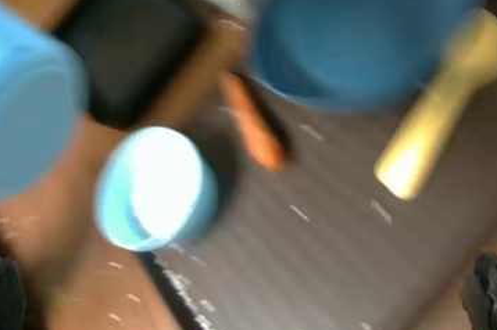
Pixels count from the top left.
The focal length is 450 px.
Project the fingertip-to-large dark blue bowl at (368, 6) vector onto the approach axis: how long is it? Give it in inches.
I'd say 14.9 inches.
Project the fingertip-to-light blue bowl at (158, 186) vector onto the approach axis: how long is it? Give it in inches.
I'd say 13.0 inches.
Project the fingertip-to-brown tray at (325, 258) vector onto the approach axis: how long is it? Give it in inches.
I'd say 8.5 inches.
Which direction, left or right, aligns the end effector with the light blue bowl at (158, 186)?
Hmm, left.
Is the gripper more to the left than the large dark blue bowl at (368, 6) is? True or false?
True
